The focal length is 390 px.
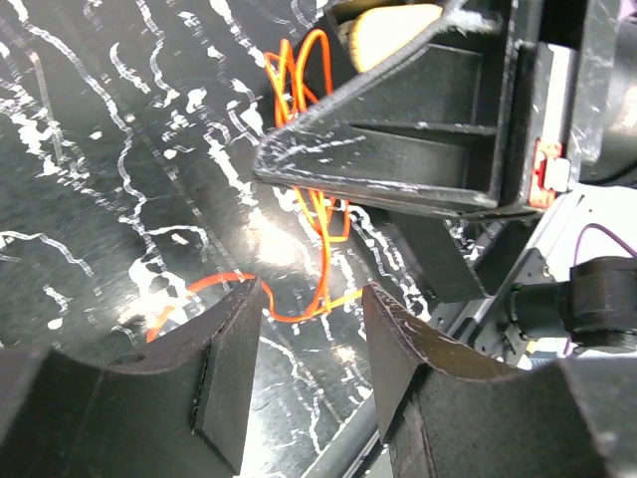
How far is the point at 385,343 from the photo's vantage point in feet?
0.347

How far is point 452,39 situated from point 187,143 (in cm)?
22.0

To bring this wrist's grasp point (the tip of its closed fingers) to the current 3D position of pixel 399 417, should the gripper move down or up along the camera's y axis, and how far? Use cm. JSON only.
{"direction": "down", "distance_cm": 2.0}

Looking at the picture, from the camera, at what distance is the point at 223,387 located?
98 mm

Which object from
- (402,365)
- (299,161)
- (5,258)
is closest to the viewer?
(402,365)

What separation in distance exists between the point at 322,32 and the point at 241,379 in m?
0.278

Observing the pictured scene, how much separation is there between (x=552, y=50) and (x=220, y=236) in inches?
9.38

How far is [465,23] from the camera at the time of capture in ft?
0.416

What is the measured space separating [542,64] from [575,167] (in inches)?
1.25

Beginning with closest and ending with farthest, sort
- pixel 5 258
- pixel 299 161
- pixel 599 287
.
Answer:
pixel 299 161
pixel 5 258
pixel 599 287

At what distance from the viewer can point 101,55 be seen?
27.4 cm

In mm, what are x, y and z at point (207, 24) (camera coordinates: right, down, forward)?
(-95, -185, 326)

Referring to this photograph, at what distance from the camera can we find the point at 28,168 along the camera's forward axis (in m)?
0.237

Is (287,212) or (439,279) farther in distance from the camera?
(439,279)

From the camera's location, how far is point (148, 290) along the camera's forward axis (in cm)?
26.1

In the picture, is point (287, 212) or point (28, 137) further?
point (287, 212)

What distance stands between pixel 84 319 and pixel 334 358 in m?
0.189

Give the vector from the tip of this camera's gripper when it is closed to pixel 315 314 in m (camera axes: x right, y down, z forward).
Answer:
(-0.002, 0.040, 0.175)

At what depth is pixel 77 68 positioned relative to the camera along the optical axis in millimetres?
264

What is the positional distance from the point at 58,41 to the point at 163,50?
2.75 inches

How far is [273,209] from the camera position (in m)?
0.324

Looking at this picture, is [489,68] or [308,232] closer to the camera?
[489,68]

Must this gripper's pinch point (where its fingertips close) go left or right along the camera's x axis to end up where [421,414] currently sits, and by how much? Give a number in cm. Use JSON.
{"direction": "right", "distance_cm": 2.1}

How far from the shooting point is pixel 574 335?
1.276 ft

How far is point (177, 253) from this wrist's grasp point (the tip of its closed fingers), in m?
0.161

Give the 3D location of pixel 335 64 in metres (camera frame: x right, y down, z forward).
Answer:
(0.013, -0.144, 0.311)

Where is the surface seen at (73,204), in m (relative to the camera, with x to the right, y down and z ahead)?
(-0.158, -0.024, 0.247)
